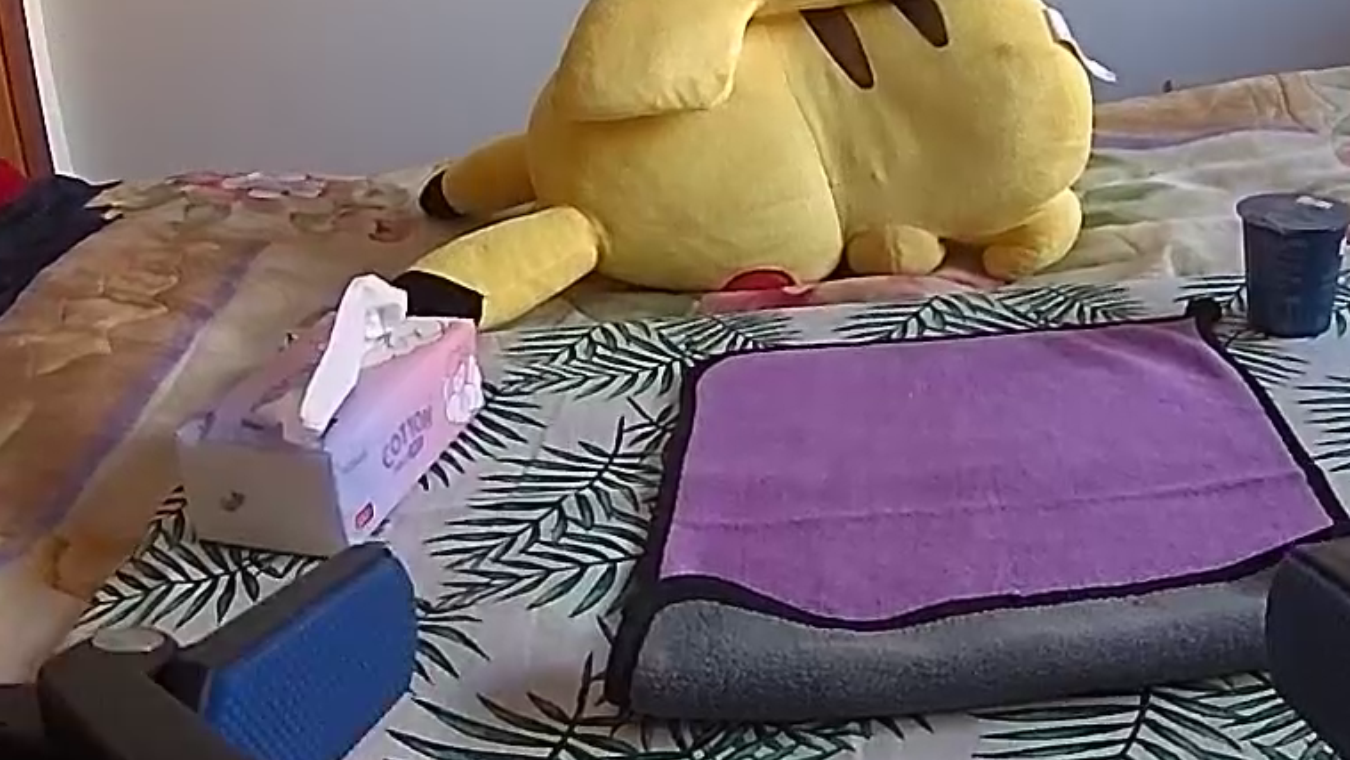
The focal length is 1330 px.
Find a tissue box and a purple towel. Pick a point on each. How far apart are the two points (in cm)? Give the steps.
Tissue box: at (260, 483), depth ≈ 51.7 cm
Purple towel: at (941, 524), depth ≈ 53.1 cm
Gap in the image plane ≈ 28.8 cm
Depth gap = 53.1 - 51.7 = 1.4 cm
Distance = sqrt(gap in the image plane^2 + depth gap^2) = sqrt(28.8^2 + 1.4^2) = 28.8 cm
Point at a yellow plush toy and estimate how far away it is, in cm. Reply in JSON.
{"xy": [733, 114], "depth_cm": 83.2}
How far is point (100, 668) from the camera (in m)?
0.088
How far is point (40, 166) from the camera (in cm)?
176.2
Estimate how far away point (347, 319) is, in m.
0.562
